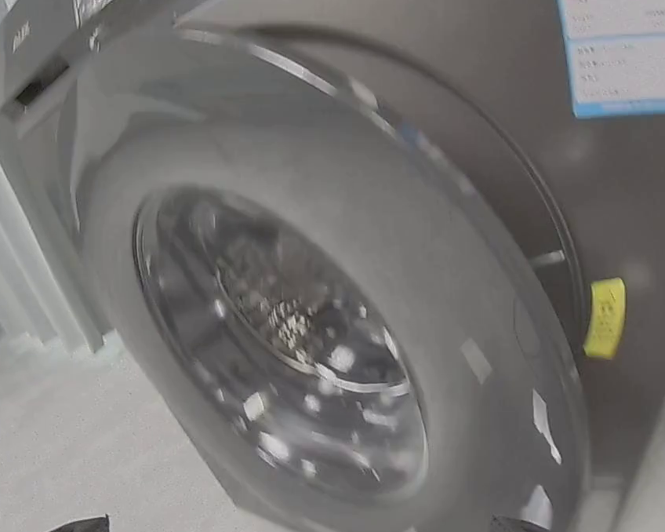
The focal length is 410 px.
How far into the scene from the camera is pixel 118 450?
0.958 m

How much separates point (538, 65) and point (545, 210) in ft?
0.269

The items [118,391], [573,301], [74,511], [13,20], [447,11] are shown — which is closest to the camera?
[447,11]

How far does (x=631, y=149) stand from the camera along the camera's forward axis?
7.55 inches

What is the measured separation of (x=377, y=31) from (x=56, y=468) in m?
1.302

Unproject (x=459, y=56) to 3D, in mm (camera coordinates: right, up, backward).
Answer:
(70, 115, -209)

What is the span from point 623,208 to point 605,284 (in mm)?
49

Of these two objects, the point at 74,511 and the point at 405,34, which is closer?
the point at 405,34

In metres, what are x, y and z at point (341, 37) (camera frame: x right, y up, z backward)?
(0.007, 0.136, -0.229)

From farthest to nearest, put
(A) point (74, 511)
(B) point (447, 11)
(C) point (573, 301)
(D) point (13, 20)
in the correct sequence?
(A) point (74, 511)
(D) point (13, 20)
(C) point (573, 301)
(B) point (447, 11)

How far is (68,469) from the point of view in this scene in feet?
3.025

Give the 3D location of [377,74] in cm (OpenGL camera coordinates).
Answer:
(2.8, 11.4, -23.5)

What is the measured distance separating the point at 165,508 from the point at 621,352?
0.884 metres

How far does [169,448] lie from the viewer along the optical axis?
36.33 inches

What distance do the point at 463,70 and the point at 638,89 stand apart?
92mm

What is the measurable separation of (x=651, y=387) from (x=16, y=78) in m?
0.641

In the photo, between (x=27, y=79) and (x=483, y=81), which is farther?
(x=27, y=79)

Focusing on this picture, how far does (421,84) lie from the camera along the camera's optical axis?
227mm

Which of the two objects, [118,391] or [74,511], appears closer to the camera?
[74,511]

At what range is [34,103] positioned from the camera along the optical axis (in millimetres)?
356

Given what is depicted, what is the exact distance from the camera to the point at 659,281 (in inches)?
8.41

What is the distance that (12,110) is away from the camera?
374 mm

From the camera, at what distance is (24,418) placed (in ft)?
4.025
